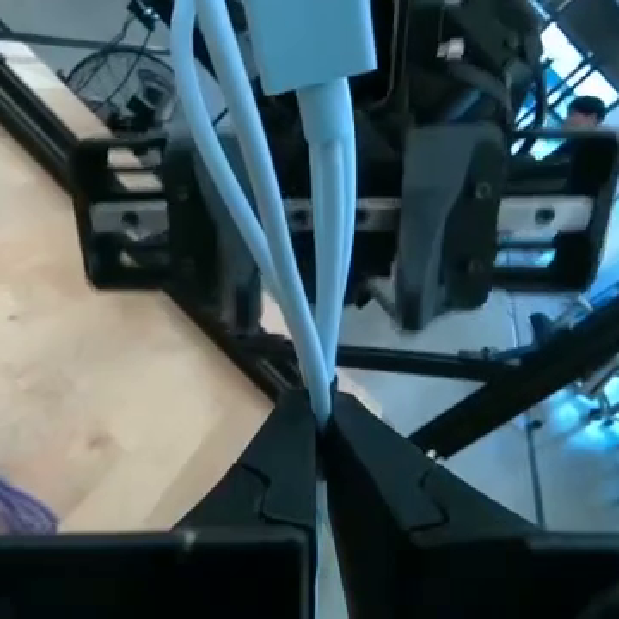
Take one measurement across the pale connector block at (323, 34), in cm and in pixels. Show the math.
Physical size ≈ 1.7 cm
Edge pixels: (253, 48), (372, 26)
Apparent size = sqrt((372 - 253)^2 + (48 - 26)^2) = 121 px
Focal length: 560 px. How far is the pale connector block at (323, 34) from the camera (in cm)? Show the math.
Distance = focal length * physical size / apparent size = 560 * 1.7 / 121 = 7.9 cm
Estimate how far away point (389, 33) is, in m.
0.179
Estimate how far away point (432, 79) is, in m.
0.177
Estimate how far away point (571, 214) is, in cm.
18.5
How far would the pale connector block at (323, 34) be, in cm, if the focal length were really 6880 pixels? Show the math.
Distance = focal length * physical size / apparent size = 6880 * 1.7 / 121 = 96.7 cm
